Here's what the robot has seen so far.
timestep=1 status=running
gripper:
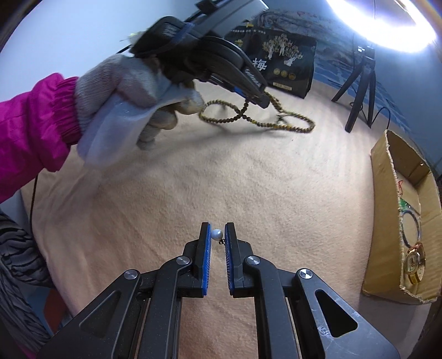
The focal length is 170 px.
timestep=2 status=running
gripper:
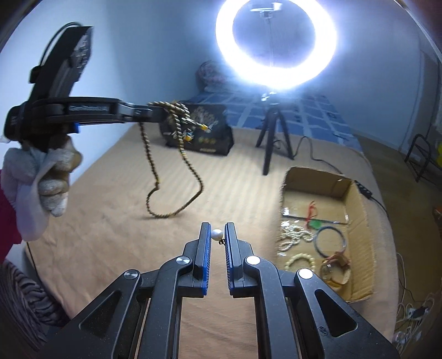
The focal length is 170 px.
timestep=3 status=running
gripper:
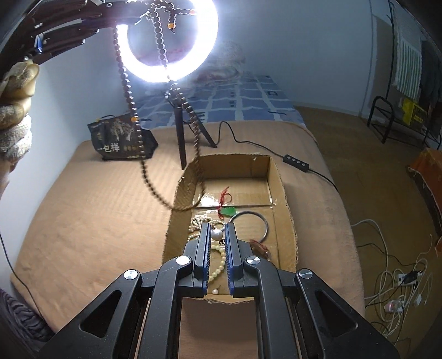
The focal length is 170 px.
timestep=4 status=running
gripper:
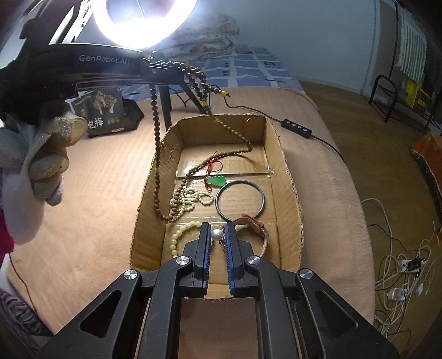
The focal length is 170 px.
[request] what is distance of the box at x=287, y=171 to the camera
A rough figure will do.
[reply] 19 cm.
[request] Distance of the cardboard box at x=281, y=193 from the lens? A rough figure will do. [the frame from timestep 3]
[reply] About 27 cm.
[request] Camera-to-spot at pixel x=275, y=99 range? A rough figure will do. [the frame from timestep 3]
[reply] Approximately 78 cm.
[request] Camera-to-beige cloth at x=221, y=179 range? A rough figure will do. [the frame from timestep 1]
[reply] I'd estimate 19 cm.
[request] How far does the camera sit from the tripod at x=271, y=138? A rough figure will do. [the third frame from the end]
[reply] Roughly 39 cm.
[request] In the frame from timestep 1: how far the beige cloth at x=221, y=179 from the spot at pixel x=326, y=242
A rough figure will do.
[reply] The distance is about 14 cm.
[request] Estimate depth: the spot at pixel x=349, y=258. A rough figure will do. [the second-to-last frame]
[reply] That's 22 cm.
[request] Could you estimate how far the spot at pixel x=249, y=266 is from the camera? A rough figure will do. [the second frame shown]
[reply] Around 7 cm.
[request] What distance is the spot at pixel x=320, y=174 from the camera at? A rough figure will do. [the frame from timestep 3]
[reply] I'd estimate 36 cm.
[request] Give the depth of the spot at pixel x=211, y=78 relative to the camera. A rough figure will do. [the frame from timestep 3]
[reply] The camera is 97 cm from the spot at pixel x=211, y=78.
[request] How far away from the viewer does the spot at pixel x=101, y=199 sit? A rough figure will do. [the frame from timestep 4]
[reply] The camera is 28 cm from the spot at pixel x=101, y=199.
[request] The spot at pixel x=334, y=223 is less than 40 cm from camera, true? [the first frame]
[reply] Yes
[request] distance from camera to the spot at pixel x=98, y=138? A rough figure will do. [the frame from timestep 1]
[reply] Maybe 11 cm.
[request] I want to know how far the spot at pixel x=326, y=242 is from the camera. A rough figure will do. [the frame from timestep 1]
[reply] Its depth is about 15 cm.
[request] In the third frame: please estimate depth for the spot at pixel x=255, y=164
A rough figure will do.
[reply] Close to 34 cm.
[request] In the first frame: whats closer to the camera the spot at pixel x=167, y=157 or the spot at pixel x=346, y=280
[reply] The spot at pixel x=346, y=280, by the look of it.
